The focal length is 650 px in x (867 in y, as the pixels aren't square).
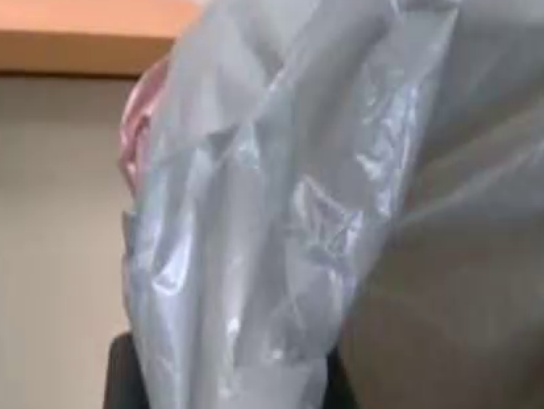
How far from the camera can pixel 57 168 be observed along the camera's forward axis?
0.903 feet

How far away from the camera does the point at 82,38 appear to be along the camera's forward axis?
25.1 cm

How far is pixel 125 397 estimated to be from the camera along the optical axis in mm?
112

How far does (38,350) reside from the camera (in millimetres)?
290
